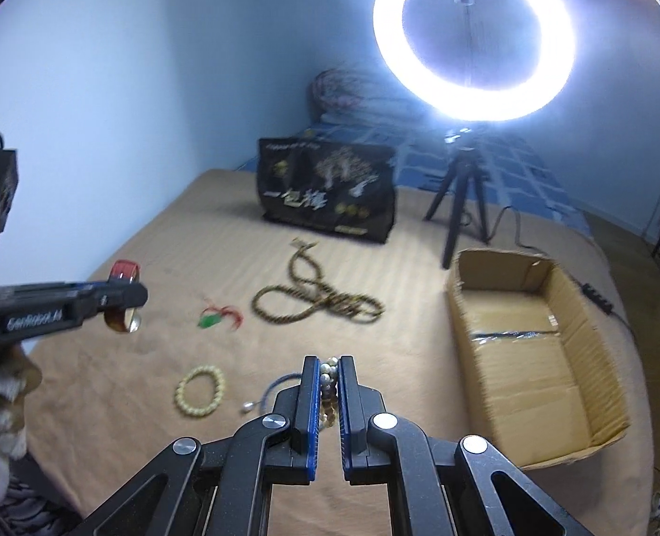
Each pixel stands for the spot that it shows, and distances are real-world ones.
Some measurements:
Between point column 544, row 382 and point column 428, row 369, how far is it? Use a full sentence.
The distance from point column 428, row 369 to point column 544, row 382 is 5.7 inches.

Give me the range from the camera to point column 322, row 279. Use a full sentence.
Point column 322, row 279 lies at roughly 15.5 inches from the camera.

Give the depth of point column 544, row 382 relative to the camera. Use a full sentence.
The distance from the camera to point column 544, row 382 is 9.5 inches.

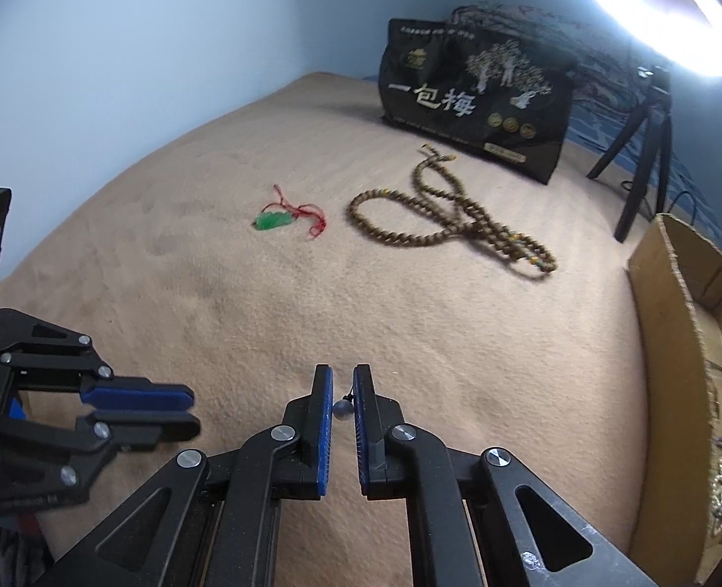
Between point column 183, row 331 and point column 548, row 358, how far is it? Use a full sentence.
The distance from point column 548, row 358 to point column 183, row 331 is 8.7 inches.

Give me the range from the camera to point column 203, row 242. Use a full sentence.
Point column 203, row 242 lies at roughly 8.6 inches from the camera.

Give the depth of point column 548, row 358 relative to the camera. Use a full sentence.
The distance from the camera to point column 548, row 358 is 5.9 inches.

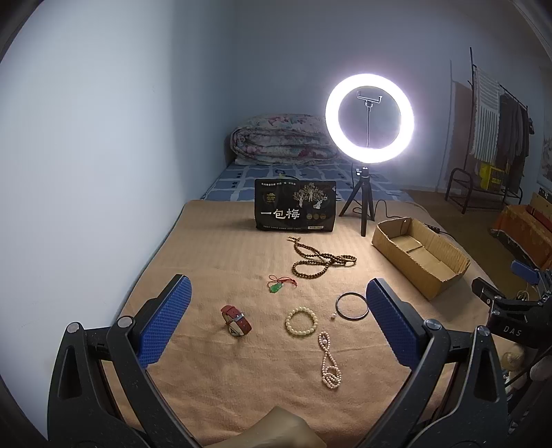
Between point column 352, row 110 and point column 337, row 246, how far is it? Use a full sentence.
The distance from point column 337, row 246 to point column 352, row 110 is 15.0 inches.

Give me the range from the camera to point column 228, row 391. Use a full sentence.
Point column 228, row 391 lies at roughly 9.0 inches from the camera.

Give the depth of point column 337, row 246 relative to the camera. Use a full sentence.
The distance from the camera to point column 337, row 246 is 21.9 inches.

